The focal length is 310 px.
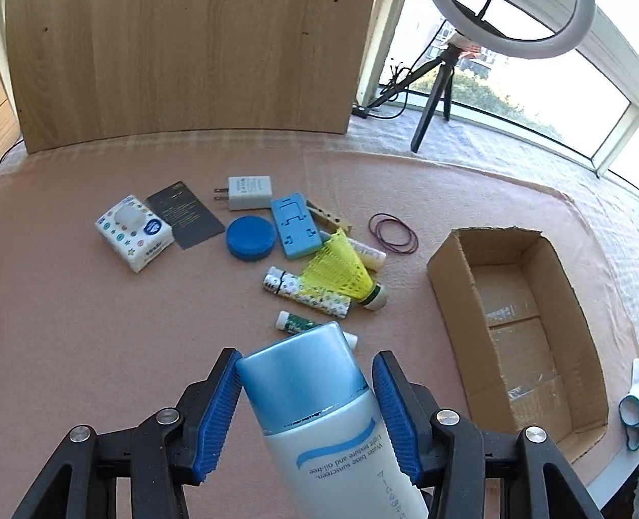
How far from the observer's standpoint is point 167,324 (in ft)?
0.823

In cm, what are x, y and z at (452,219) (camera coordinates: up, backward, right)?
(5.5, -39.3, 18.0)

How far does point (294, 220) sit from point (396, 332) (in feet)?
0.506

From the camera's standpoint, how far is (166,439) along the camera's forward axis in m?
0.062

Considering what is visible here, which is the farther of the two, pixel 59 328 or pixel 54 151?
pixel 54 151

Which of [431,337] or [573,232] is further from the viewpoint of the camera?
[573,232]

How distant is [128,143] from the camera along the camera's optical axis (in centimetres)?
37.5

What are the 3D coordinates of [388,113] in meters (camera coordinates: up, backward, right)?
(0.272, -0.529, 0.130)

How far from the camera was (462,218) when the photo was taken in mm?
400

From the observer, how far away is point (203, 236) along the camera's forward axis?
30.7 cm

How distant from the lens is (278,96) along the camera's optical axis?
0.398 metres

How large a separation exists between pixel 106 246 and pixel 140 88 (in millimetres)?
238

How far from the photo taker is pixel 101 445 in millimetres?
58

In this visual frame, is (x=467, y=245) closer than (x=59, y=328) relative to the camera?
No

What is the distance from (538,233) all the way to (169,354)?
0.427 metres

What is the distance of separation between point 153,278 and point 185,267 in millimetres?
34

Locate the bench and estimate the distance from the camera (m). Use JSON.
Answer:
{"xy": [102, 333], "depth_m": 0.230}

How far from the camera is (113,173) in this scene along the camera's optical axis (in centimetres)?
33.8
